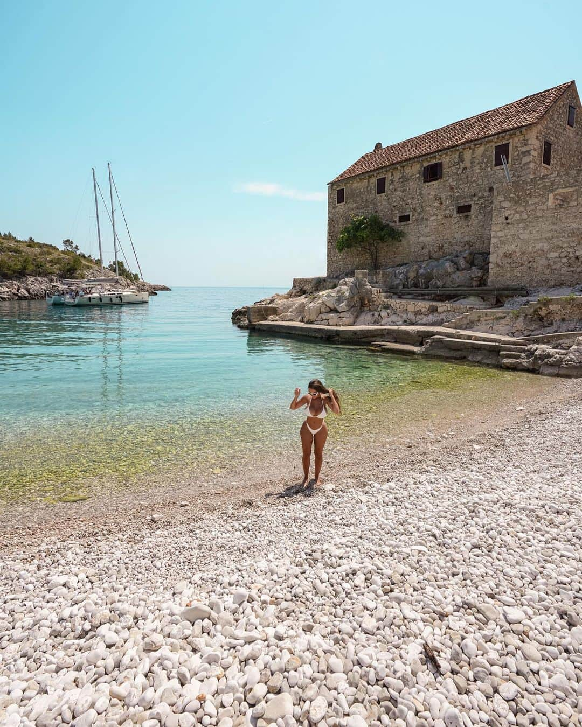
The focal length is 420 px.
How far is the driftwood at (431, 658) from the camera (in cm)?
256.1
